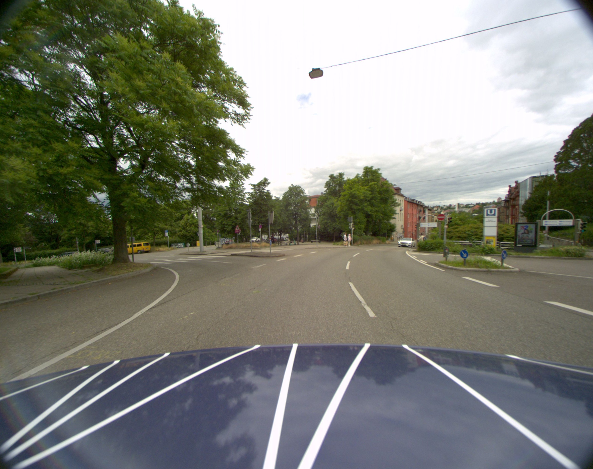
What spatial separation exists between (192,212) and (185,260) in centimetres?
4996

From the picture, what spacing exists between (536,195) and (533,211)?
387 cm

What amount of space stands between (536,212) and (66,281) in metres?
80.9

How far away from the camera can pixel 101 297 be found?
19.7 ft

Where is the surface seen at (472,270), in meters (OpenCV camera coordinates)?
(7.75, 1.57, 9.37)

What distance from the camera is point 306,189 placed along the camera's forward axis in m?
34.3

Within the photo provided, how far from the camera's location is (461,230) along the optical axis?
75.1 feet

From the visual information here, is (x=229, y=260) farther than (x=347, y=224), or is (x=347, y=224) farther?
(x=347, y=224)

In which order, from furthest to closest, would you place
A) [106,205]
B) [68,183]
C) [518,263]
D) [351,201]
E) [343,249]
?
[351,201] → [343,249] → [518,263] → [106,205] → [68,183]

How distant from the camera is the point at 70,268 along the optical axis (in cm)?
1511

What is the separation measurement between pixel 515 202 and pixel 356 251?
9576 cm

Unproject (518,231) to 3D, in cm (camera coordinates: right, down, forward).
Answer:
(1802, -24, 1731)

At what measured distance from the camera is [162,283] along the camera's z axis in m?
7.62

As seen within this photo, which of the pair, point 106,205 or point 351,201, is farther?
point 351,201

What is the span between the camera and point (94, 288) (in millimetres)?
6762

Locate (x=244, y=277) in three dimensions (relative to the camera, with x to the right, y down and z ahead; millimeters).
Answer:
(-2043, 1724, 8503)

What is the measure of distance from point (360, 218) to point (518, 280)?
74.0ft

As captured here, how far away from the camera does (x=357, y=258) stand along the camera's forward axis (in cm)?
1473

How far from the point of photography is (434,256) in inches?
632

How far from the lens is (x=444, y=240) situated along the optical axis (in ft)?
64.2

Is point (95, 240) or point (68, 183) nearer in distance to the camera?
point (68, 183)

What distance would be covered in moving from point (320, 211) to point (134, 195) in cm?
4575

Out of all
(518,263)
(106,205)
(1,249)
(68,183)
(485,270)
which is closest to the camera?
(68,183)
